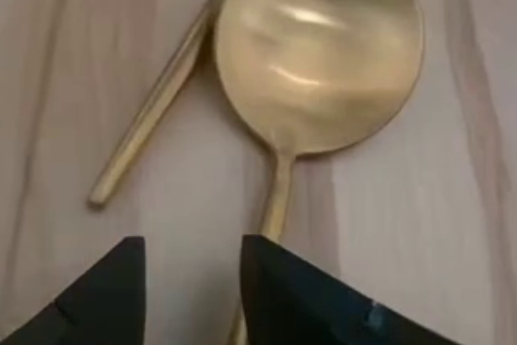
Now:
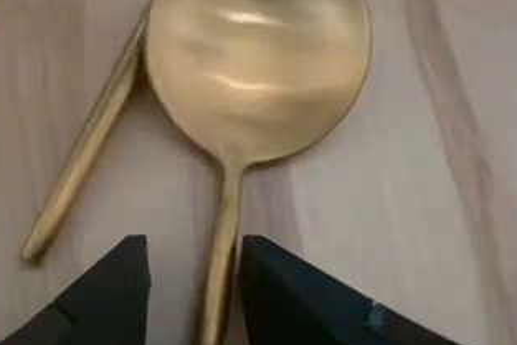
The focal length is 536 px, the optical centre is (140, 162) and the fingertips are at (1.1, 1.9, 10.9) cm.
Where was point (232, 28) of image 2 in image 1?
[296, 26]
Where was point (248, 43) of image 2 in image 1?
[309, 41]
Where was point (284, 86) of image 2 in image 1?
[339, 85]
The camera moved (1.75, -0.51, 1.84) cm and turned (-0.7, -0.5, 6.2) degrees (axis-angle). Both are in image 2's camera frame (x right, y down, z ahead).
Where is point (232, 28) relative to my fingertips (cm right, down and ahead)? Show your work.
Match in image 1: (296, 26)
Lens distortion: small
Without the rotation = (296, 26) rotated by (0.7, 0.5, -6.2) degrees = (286, 2)
Disparity in x = 286 - 232 = 54 px
Pixels from centre = 286 - 140 = 146 px
Depth = (focal length * move right - pixels from centre * move ahead) / disparity = (536 * 1.75 - 146 * 1.84) / 54 = (938 - 268.64) / 54 = 669.36 / 54 = 12.4 cm
Right of the camera = (x - centre x) * depth / focal length = (232 - 140) * 12.4 / 536 = 2.1 cm
Down from the camera = (y - centre y) * depth / focal length = (28 - 162) * 12.4 / 536 = -3.1 cm
From the fingertips = (right, down, depth) - fingertips = (2.1, -3.1, 12.4) - (1.1, 1.9, 10.9) = (1.0, -5.0, 1.5) cm
Between the fingers? no
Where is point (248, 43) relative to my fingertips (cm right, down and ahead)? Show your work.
Match in image 1: (309, 41)
Lens distortion: small
Without the rotation = (309, 41) rotated by (0.7, 0.5, -6.2) degrees = (300, 16)
Disparity in x = 300 - 248 = 52 px
Pixels from centre = 300 - 140 = 160 px
Depth = (focal length * move right - pixels from centre * move ahead) / disparity = (536 * 1.75 - 160 * 1.84) / 52 = (938 - 294.4) / 52 = 643.6 / 52 = 12.4 cm
Right of the camera = (x - centre x) * depth / focal length = (248 - 140) * 12.4 / 536 = 2.5 cm
Down from the camera = (y - centre y) * depth / focal length = (43 - 162) * 12.4 / 536 = -2.8 cm
From the fingertips = (right, down, depth) - fingertips = (2.5, -2.8, 12.4) - (1.1, 1.9, 10.9) = (1.4, -4.7, 1.5) cm
Between the fingers? no
